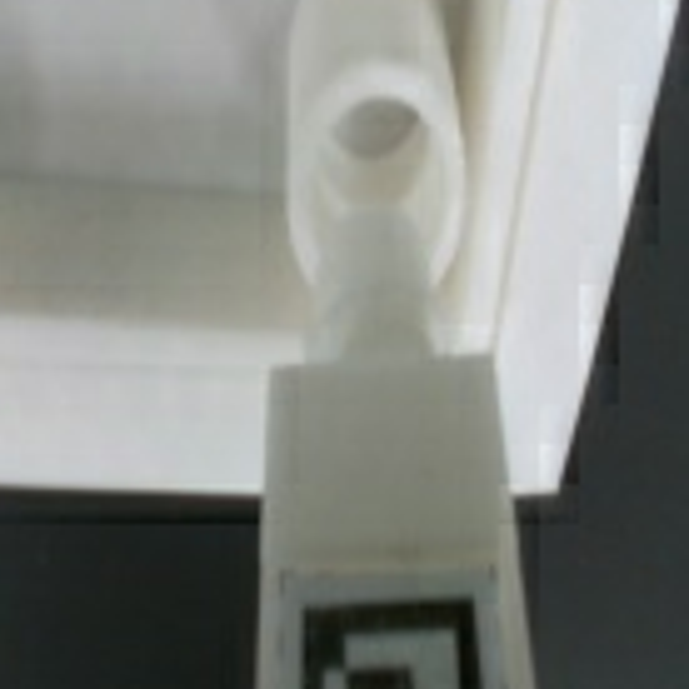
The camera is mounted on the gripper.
Question: am i right that the round socket at [376, 147] is further from camera than the point at [636, 371]
Yes or no?
Answer: no

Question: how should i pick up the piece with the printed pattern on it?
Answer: grip it by its flat sides and try to keep the pattern uncovered.

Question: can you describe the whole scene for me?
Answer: a white piece with straight edges and a corner fills much of the upper part of the view, with a rounded, hollow-looking part over it. in front of that, a pale blocky piece with a narrower end comes up from the bottom, carrying part of a black and white square pattern. the background is dark and the image is quite blurry.

Question: Between the point at [636, 371] and the round socket at [376, 147], how far is it? (Unit: cm) Answer in a sentence.
Answer: The straight-line distance between the round socket at [376, 147] and the point at [636, 371] is 8.4 cm.

Question: What depth would a depth sensor at the camera report for the point at [92, 446]? (Unit: cm) Answer in a sentence.
Answer: In camera coordinates, the point at [92, 446] has a depth of 16.5 cm.

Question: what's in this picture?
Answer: it's a blurry close-up of some pale plastic-looking parts against a dark background, including a rounded piece with a hole and a blocky piece with a black and white pattern on it.

Question: Of the two, the point at [541, 596] and the point at [636, 332], which is closest to the camera? Answer in a sentence.
Answer: Of the point at [636, 332] and the point at [541, 596], the one nearer the lens is the point at [636, 332].

